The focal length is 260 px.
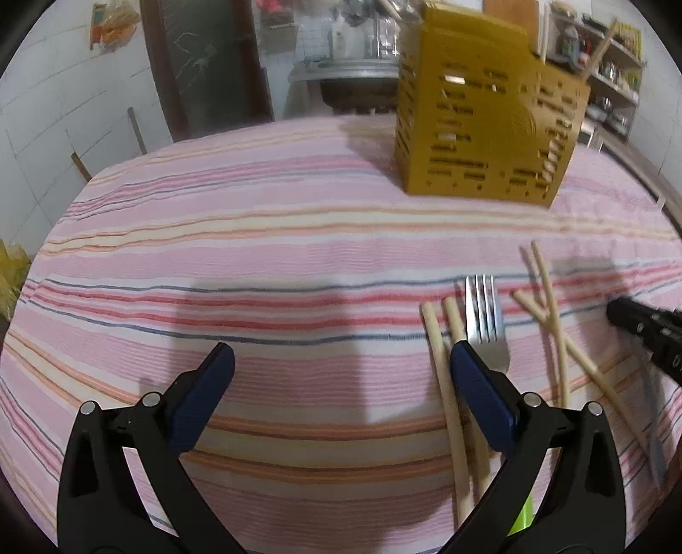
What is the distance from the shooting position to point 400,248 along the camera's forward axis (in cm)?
15.6

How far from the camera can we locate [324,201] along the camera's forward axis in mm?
187

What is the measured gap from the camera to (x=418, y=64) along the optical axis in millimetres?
118

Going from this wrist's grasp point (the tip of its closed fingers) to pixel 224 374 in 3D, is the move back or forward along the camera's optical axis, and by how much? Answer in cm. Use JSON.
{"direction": "back", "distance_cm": 3.4}

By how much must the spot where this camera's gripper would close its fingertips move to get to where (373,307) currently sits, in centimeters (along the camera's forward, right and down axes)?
(0.2, 1.7, -1.7)

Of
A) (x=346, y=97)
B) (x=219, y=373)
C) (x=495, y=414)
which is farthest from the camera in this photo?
(x=346, y=97)

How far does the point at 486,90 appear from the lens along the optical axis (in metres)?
0.121

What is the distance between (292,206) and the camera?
0.608ft

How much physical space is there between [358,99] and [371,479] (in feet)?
3.349

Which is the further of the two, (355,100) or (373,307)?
(355,100)

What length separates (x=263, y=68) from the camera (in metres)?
1.026

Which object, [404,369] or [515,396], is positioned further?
[404,369]

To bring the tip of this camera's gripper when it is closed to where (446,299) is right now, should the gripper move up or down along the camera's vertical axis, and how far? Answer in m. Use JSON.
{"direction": "up", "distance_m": 0.020}

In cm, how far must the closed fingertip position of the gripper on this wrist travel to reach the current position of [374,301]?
2.6

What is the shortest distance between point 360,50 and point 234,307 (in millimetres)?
1377

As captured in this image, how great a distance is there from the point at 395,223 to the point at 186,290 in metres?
0.141

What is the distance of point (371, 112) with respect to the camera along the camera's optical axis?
0.862 metres

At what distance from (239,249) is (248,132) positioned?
215mm

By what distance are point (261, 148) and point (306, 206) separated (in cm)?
12.6

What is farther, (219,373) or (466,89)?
(466,89)

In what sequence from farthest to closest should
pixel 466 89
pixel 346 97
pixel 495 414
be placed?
pixel 346 97, pixel 466 89, pixel 495 414

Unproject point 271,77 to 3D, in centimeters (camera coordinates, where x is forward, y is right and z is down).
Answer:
(107.2, -36.2, -101.7)

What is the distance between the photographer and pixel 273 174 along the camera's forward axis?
21.6 centimetres

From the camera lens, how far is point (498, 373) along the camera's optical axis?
7.7 cm

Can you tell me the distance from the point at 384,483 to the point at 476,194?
206 mm

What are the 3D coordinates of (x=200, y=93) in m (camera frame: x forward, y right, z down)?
(1.076, -0.791, -1.002)

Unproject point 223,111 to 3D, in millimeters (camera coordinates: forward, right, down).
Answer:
(1196, -673, -915)
